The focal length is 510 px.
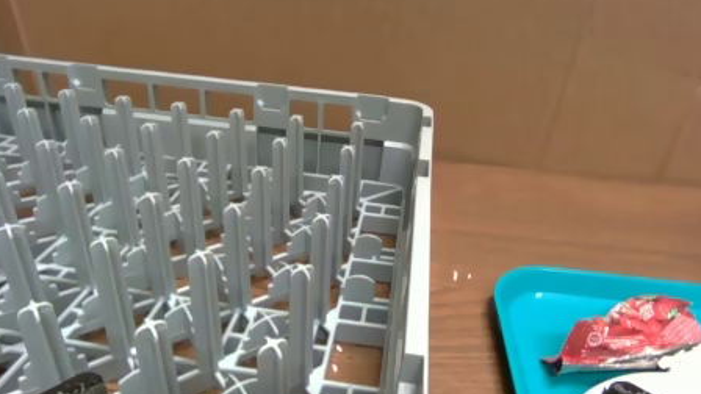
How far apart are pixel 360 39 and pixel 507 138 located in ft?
0.673

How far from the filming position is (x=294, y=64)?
0.580m

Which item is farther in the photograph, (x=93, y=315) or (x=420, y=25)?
(x=420, y=25)

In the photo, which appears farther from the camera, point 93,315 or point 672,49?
point 672,49

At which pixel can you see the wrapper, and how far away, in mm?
(631, 335), 328 mm

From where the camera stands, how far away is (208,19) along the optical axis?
0.563m

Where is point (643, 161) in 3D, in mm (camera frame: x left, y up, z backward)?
(-349, 42, -600)

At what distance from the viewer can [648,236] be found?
0.482 metres

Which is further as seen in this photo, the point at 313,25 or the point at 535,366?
the point at 313,25

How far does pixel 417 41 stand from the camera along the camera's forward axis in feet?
1.822

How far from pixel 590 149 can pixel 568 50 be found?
12.3 cm

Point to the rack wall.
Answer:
(393, 329)

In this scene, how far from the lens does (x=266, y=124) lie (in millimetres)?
423

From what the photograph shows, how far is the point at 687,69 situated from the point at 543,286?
0.334 m

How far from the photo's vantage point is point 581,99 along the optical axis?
57.0 centimetres

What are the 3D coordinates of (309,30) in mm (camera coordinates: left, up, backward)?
(45, 180, -560)

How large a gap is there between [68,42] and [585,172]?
0.625 m

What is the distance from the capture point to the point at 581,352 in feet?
1.038

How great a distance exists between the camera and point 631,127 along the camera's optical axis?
1.907 ft
